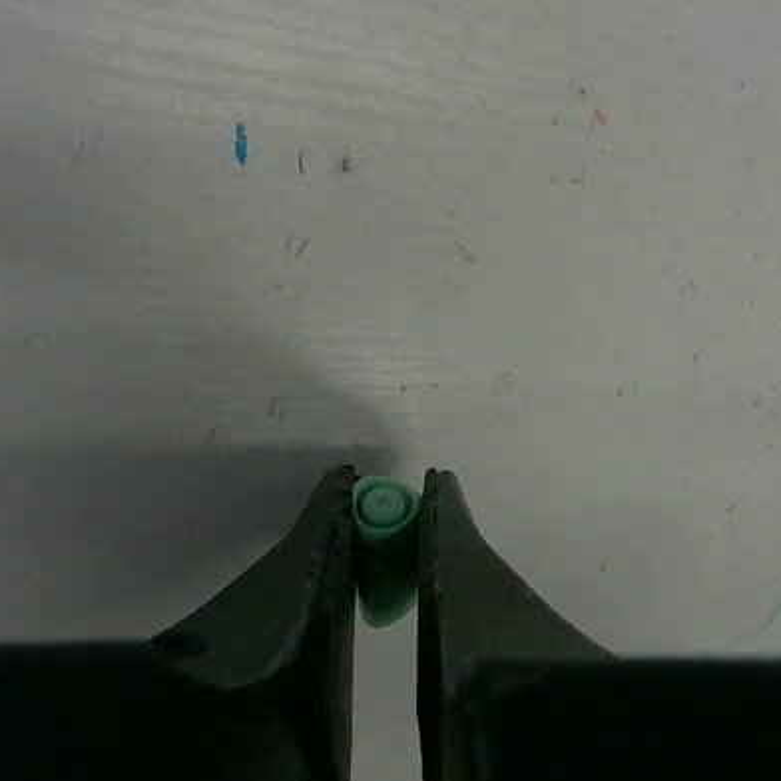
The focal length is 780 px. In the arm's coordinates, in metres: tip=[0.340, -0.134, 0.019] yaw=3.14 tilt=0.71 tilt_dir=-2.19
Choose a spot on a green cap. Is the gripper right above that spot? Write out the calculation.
Green cap: pixel (383, 538)
Going straight down, the gripper lands at: (387, 463)
Gap right in the picture ≈ -0.015 m
Gap up in the picture ≈ 0.005 m (measured in the arm's xy plane; from this camera angle, the point appears below the landing spot)
Picture right, in the arm's axes = (cos(yaw), sin(yaw)) = (cos(3.14), sin(3.14)) = (-1.000, 0.002)
Picture up, in the arm's axes = (-sin(yaw), cos(yaw)) = (-0.002, -1.000)
Move = gap right × picture right + gap up × picture up = -0.015 × (-1.000, 0.002) + 0.005 × (-0.002, -1.000) = (0.015, -0.005) m
Target = tip + move = (0.340, -0.134) + (0.015, -0.005) = (0.355, -0.139) m
Length of the move = √(0.015² + (-0.005)²) = 0.016 m
Lined up (within 0.02 m)? 0.016 < 0.02, so yes
